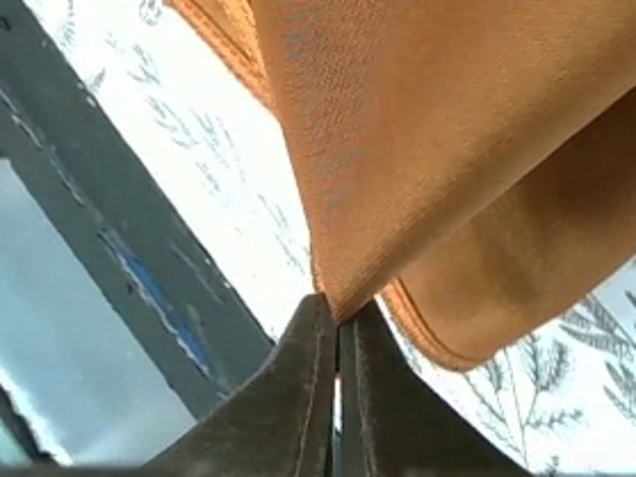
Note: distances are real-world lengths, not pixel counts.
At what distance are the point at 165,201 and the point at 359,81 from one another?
0.188 meters

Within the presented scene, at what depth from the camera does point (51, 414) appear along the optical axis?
0.703 metres

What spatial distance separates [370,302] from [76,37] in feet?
0.643

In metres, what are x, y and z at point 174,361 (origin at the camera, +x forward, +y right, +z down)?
(0.402, -0.063, 0.054)

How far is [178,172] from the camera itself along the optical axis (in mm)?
293

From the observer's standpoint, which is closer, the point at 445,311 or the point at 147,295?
the point at 445,311

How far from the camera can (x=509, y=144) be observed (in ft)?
0.386

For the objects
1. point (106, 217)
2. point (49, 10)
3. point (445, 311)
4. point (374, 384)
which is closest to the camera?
point (374, 384)

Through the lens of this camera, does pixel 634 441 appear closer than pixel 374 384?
No

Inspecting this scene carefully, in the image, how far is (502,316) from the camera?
17.6cm

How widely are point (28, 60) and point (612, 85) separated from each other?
277mm

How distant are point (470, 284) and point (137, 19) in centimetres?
13.6

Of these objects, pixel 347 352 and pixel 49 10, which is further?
pixel 49 10

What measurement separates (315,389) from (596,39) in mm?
55

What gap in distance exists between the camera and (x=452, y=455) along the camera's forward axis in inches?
3.30

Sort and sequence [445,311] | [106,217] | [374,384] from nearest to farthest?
[374,384], [445,311], [106,217]

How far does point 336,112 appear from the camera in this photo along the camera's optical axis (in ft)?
0.460

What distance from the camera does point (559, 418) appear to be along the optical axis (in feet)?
0.699

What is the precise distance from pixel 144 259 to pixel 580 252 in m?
0.238

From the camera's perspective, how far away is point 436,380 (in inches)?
9.62

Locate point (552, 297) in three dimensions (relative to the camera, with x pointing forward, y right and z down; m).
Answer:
(0.165, 0.044, 0.011)

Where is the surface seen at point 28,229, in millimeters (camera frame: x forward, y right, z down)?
(467, -149, -5)

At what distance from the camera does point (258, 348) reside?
1.069 ft
